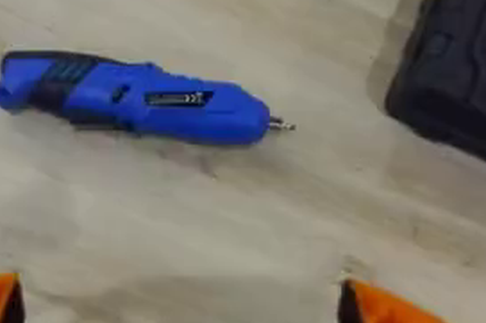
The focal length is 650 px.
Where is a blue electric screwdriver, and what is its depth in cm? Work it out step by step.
Position in the image: (102, 93)
Edges: (140, 132), (150, 65)
Size in pixels = √((150 - 140)² + (132 - 65)²) = 68 px
Physical size ≈ 5.0 cm
Distance = focal length × physical size / size in pixels = 650 × 5.0 / 68 = 47.8 cm
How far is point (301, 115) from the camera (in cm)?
53.6
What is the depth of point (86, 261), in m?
0.506
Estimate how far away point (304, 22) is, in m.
0.541
